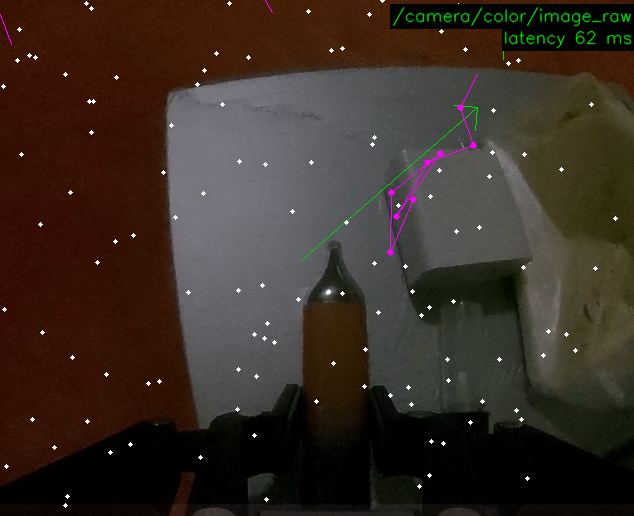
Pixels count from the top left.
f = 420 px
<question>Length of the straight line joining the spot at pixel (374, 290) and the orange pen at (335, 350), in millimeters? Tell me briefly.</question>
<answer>Just about 49 mm.</answer>
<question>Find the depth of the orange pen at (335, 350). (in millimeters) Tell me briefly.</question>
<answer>Around 132 mm.</answer>
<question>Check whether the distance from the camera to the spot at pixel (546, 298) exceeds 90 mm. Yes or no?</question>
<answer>Yes</answer>
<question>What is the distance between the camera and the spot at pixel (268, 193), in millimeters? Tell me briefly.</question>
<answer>Close to 188 mm.</answer>
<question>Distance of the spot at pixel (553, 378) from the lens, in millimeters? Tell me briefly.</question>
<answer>Around 150 mm.</answer>
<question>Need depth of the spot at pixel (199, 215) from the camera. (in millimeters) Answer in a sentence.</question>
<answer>The spot at pixel (199, 215) sits about 182 mm away.</answer>
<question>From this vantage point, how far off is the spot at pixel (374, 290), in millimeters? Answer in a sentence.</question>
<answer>Its depth is about 174 mm.</answer>
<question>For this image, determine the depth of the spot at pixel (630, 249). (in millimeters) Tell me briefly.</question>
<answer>144 mm.</answer>
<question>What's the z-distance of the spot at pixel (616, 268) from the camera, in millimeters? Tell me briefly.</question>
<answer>147 mm.</answer>
